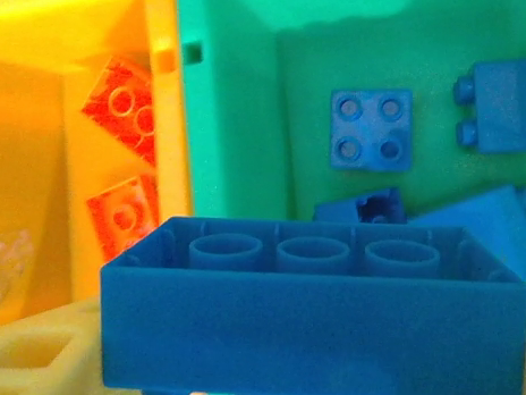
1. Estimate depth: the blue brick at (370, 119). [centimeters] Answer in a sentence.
The blue brick at (370, 119) appears at a camera distance of 17.3 cm.
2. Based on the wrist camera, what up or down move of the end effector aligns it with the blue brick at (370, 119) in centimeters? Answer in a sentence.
Aligning the fingers with the blue brick at (370, 119), as seen in the wrist camera, takes a vertical move of 0.4 cm up.
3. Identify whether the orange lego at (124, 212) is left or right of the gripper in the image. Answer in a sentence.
Horizontally, the orange lego at (124, 212) is offset from the gripper to the left.
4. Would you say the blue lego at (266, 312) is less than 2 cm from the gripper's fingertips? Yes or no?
no
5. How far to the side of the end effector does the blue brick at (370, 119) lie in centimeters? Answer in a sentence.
Centering the tool tip on the blue brick at (370, 119) calls for a sideways translation of 2.5 cm to the right.
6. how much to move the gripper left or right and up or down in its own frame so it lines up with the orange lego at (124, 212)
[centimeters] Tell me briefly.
It's 8.5 cm to the left and 4.8 cm down.
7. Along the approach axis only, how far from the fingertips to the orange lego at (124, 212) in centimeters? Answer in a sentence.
Ignoring sideways offset, the orange lego at (124, 212) is ahead of the fingertips along the approach axis by 10.2 cm.
